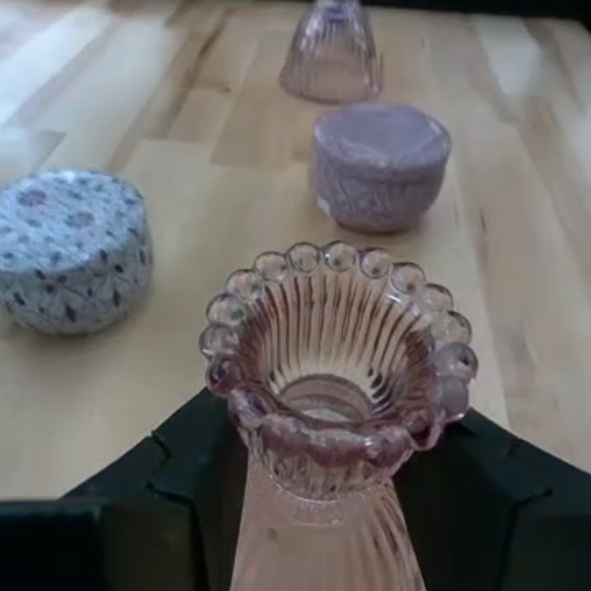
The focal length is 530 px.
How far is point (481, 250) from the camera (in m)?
0.26
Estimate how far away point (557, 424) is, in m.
0.19
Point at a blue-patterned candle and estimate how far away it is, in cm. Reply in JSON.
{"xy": [59, 248], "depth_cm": 18.0}
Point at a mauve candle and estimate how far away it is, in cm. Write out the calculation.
Position in the image: (378, 164)
Edge pixels: (311, 168), (445, 168)
Apparent span = 445 - 311 = 134 px
Real span ~ 6.2 cm
Distance from the camera = focal length * real span / apparent span = 530 * 6.2 / 134 = 24.5 cm
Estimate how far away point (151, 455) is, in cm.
6.9
